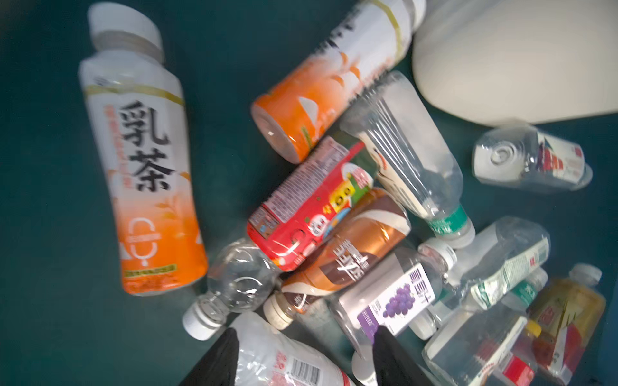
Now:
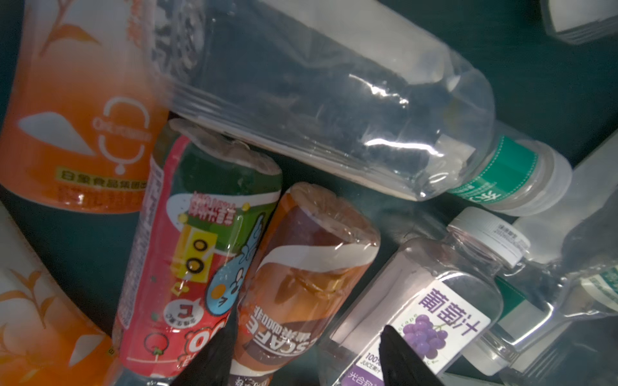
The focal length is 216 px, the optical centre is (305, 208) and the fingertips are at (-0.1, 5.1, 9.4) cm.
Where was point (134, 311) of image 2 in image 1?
[295, 213]
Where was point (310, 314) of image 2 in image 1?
[374, 250]
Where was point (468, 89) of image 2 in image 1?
[454, 178]
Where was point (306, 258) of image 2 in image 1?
[386, 217]
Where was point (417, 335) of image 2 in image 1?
[402, 297]
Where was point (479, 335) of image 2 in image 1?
[427, 307]
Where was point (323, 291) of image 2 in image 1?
[386, 238]
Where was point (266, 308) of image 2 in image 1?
[353, 241]
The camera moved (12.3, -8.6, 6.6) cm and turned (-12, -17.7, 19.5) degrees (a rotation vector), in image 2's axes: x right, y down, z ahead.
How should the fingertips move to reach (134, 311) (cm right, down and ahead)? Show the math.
Match in image 1: (295, 213)
Lens distortion: small
With the camera's turn undone = (295, 213) rotated by (12, 17.7, -19.5) degrees = (357, 159)
Parallax in x = 357 − 134 = 223 px
Pixels from centre = 357 − 305 = 52 px
Depth = (focal length × move right − pixels from centre × move ahead) ÷ parallax = (216 × 12.3 − 52 × 6.6) ÷ 223 = (2656.8 − 343.2) ÷ 223 = 2313.6 ÷ 223 = 10.4 cm
Right of the camera ≈ -8.2 cm
Down from the camera ≈ 4.6 cm
From the fingertips = (right, down, depth) − fingertips = (-8.2, 4.6, 10.4) − (-0.1, 5.1, 9.4) = (-8.1, -0.5, 1.0) cm
Between the fingers? no
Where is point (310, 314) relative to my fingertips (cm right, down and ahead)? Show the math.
Match in image 1: (374, 250)
Lens distortion: small
With the camera's turn undone = (374, 250) rotated by (12, 17.7, -19.5) degrees = (461, 166)
Parallax in x = 461 − 310 = 151 px
Pixels from centre = 461 − 305 = 156 px
Depth = (focal length × move right − pixels from centre × move ahead) ÷ parallax = (216 × 12.3 − 156 × 6.6) ÷ 151 = (2656.8 − 1029.6) ÷ 151 = 1627.2 ÷ 151 = 10.8 cm
Right of the camera ≈ 0.3 cm
Down from the camera ≈ 4.9 cm
From the fingertips = (right, down, depth) − fingertips = (0.3, 4.9, 10.8) − (-0.1, 5.1, 9.4) = (0.4, -0.2, 1.4) cm
Between the fingers? maybe
